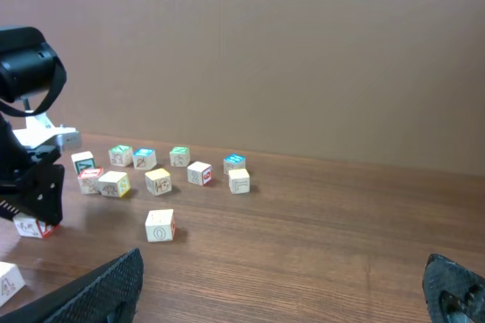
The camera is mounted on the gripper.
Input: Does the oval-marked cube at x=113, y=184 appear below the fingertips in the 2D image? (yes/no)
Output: no
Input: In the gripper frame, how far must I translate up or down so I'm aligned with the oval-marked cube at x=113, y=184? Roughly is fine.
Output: 15 cm down
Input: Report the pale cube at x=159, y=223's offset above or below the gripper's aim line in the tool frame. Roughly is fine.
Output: 15 cm down
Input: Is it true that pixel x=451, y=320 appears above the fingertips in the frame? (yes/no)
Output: no
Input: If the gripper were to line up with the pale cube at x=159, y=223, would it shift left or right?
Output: left
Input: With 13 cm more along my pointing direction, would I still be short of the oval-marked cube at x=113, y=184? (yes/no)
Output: yes
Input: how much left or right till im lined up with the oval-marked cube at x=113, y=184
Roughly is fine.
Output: 26 cm left
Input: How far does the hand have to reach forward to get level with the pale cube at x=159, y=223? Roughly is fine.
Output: 22 cm
